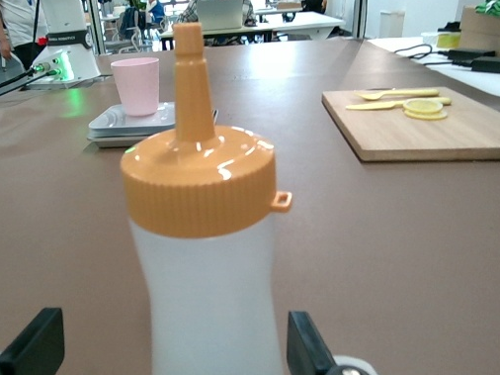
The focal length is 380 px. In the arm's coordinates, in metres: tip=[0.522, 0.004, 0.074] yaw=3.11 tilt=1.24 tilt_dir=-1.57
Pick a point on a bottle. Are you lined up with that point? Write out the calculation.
Bottle: pixel (205, 201)
Where the gripper would land if lowered straight down: (178, 318)
Offset right in the picture ~ 0.017 m
Offset up in the picture ~ -0.026 m (as if seen from straight overhead; perspective puts the point's pixel above the landing spot)
Picture right, in the arm's axes = (cos(yaw), sin(yaw)) = (cos(3.11), sin(3.11)) = (-1.000, 0.032)
Picture up, in the arm's axes = (-sin(yaw), cos(yaw)) = (-0.032, -1.000)
Move = offset right * picture right + offset up * picture up = 0.017 * (-1.000, 0.032) + (-0.026) * (-0.032, -1.000) = (-0.016, 0.027) m
Goal = tip + move = (0.522, 0.004) + (-0.016, 0.027) = (0.506, 0.031) m
Length of the move = sqrt((-0.016)**2 + 0.027**2) = 0.031 m
Lined up (within 0.02 m)? 0.031 >= 0.02, so no
